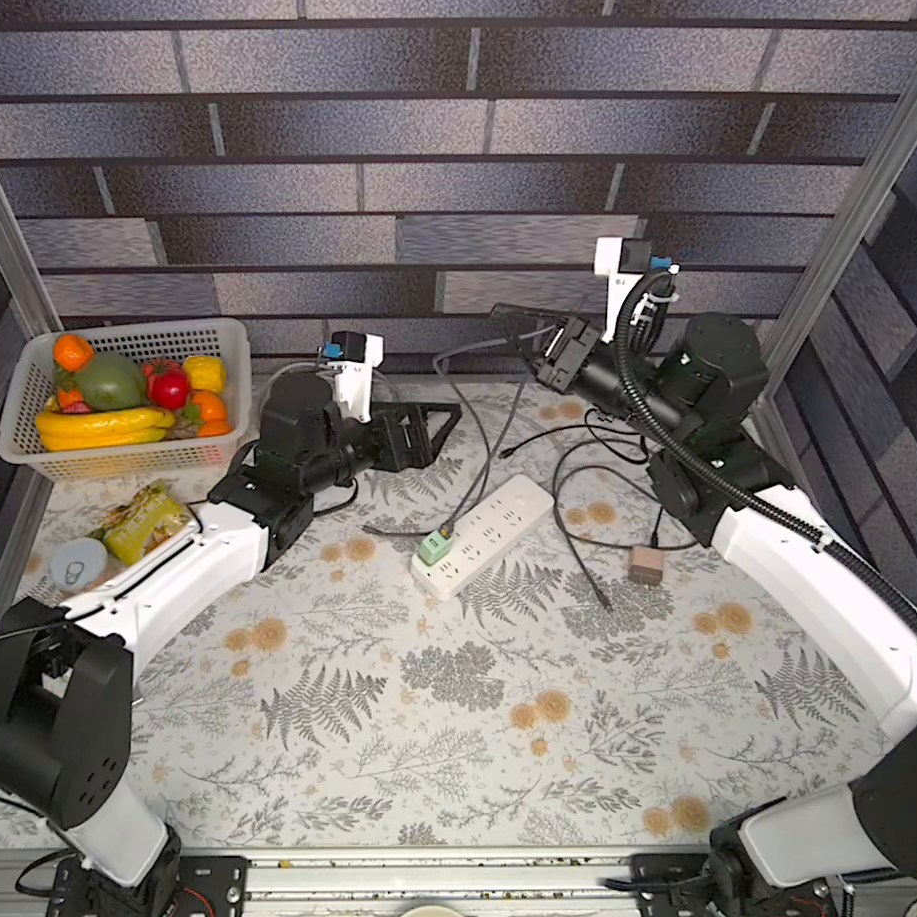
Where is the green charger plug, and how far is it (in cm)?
(432, 548), 94.1 cm
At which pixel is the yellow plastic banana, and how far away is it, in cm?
(60, 428), 103.8 cm
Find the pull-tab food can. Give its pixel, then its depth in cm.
(77, 564), 94.0 cm
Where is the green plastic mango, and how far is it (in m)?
(109, 380), 1.097 m
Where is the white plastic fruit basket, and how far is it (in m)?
(93, 400), 1.076 m
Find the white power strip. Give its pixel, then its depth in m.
(523, 500), 1.055 m
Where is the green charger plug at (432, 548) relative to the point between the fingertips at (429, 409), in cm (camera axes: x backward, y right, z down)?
-12.3, 1.2, 17.4
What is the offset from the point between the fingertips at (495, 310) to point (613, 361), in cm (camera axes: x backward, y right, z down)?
5.6, 9.2, 5.4
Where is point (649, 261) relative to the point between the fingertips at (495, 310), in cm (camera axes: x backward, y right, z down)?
5.9, 12.1, -3.0
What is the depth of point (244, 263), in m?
1.109
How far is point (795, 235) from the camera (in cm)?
107.1
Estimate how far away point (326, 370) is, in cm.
122.4
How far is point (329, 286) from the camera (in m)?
1.134
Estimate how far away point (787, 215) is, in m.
1.046
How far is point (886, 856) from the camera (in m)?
0.471
